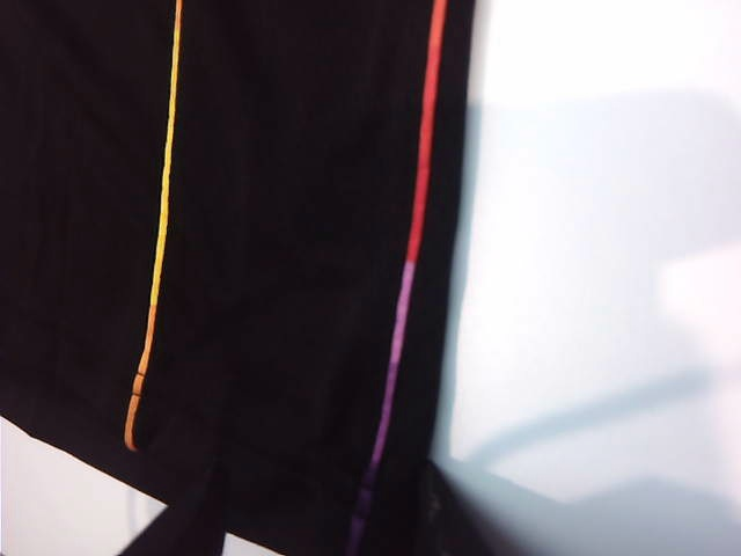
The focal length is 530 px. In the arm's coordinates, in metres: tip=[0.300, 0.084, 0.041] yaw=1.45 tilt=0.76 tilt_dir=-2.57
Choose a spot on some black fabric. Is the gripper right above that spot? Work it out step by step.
Black fabric: pixel (299, 103)
Spot straight below the gripper: (385, 451)
Gap right in the image ≈ -0.022 m
Gap up in the image ≈ 0.077 m
Image right, in the arm's axes = (cos(yaw), sin(yaw)) = (cos(1.45), sin(1.45)) = (0.121, 0.993)
Image up, in the arm's axes = (-sin(yaw), cos(yaw)) = (-0.993, 0.121)
Move = gap right · image right + gap up · image up = -0.022 · (0.121, 0.993) + 0.077 · (-0.993, 0.121) = (-0.079, -0.013) m
Goal = tip + move = (0.300, 0.084) + (-0.079, -0.013) = (0.221, 0.071) m
Distance to move = √((-0.079)² + (-0.013)²) = 0.080 m
Lined up (within 0.02 m)? 0.080 ≥ 0.02, so no
